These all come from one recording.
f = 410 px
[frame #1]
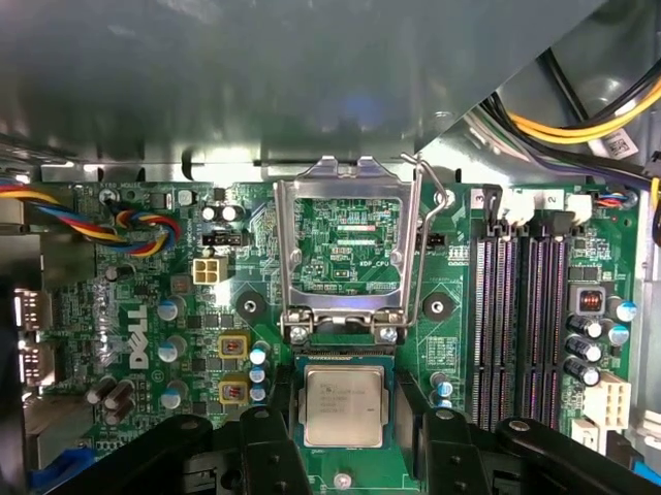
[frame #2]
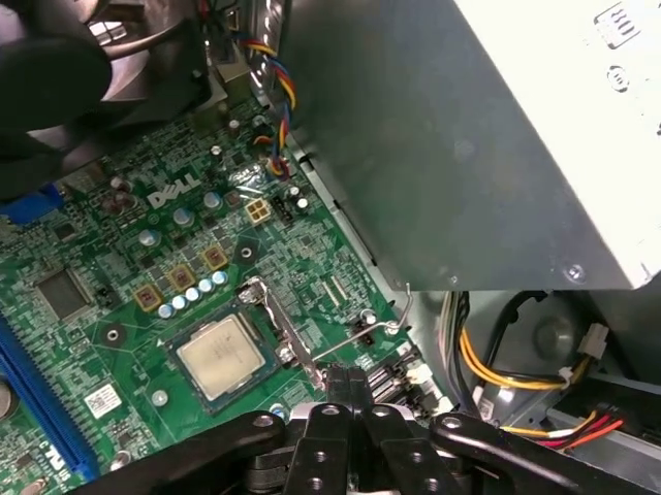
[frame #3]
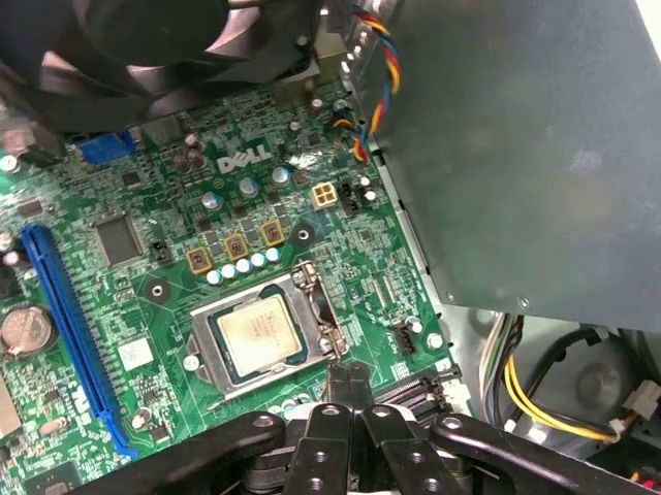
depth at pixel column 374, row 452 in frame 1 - 16 centimeters
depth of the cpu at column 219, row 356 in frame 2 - 20 centimeters
